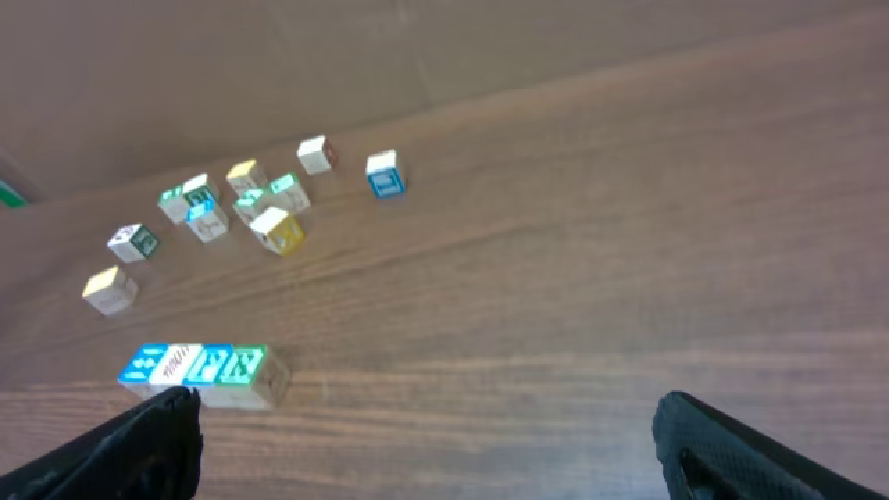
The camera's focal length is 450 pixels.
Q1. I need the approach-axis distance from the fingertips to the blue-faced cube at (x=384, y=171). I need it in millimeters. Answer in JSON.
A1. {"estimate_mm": 343}

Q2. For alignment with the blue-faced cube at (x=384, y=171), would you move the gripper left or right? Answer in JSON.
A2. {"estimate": "left"}

